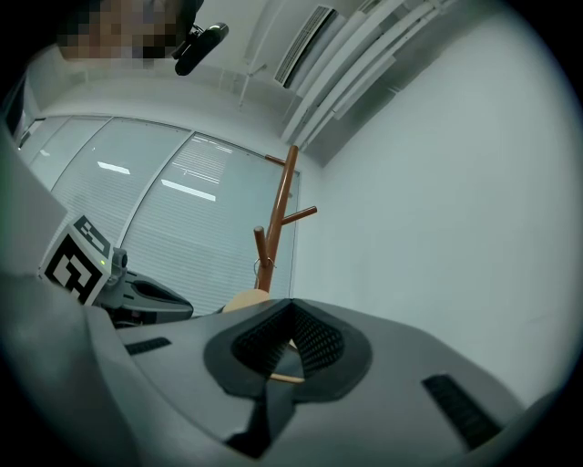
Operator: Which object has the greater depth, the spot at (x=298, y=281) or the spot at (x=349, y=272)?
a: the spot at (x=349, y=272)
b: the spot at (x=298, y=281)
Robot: b
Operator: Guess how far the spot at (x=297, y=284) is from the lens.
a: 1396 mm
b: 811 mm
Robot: b
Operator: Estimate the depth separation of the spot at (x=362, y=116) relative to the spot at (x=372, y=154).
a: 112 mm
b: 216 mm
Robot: a
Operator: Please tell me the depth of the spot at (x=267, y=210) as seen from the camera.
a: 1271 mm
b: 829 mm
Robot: b
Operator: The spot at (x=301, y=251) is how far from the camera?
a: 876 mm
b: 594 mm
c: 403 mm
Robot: a
